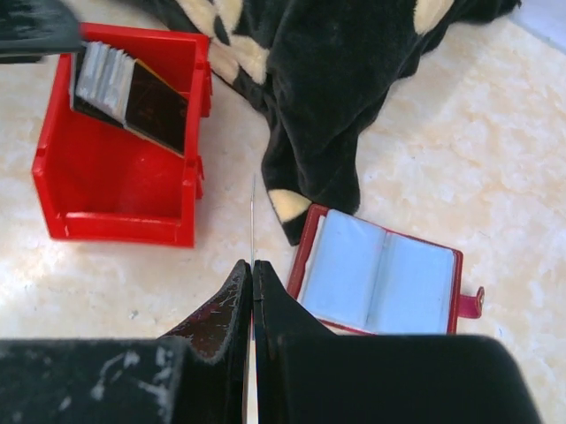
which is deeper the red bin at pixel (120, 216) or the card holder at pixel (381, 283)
card holder
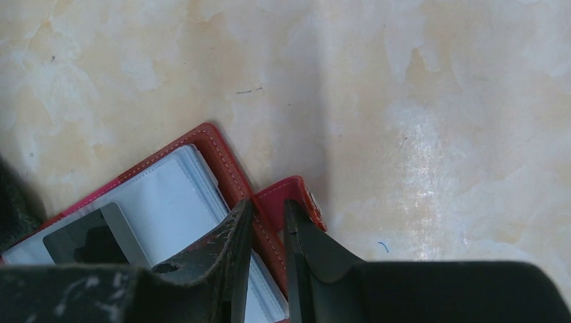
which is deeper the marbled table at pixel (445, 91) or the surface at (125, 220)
surface at (125, 220)
